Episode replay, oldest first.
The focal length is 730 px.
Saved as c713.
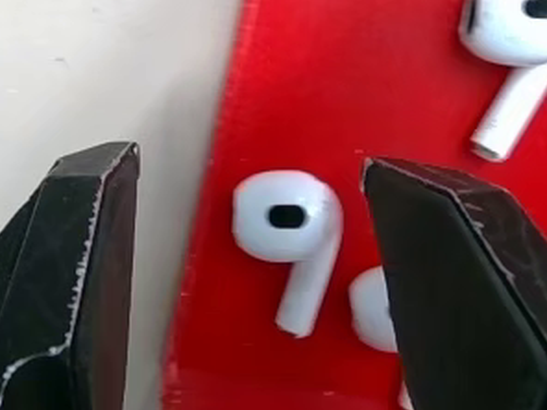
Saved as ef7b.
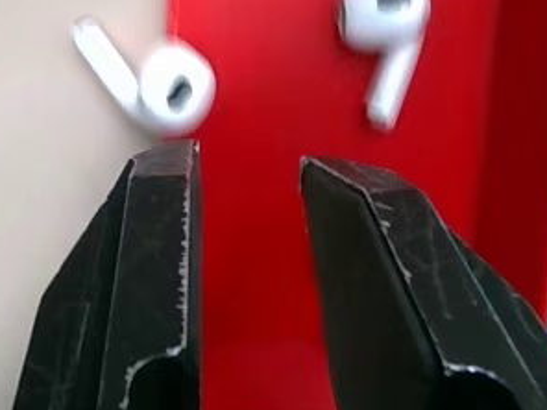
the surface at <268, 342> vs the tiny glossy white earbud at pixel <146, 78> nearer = the tiny glossy white earbud at pixel <146, 78>
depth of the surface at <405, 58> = 15 cm
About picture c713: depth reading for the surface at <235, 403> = 13 cm
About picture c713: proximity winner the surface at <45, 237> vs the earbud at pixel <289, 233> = the surface at <45, 237>
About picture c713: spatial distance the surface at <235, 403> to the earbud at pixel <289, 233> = 4 cm
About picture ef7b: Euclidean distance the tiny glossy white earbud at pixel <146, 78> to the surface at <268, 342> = 6 cm
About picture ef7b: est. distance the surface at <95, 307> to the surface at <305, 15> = 10 cm
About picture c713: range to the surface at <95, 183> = 8 cm
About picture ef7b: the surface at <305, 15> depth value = 15 cm
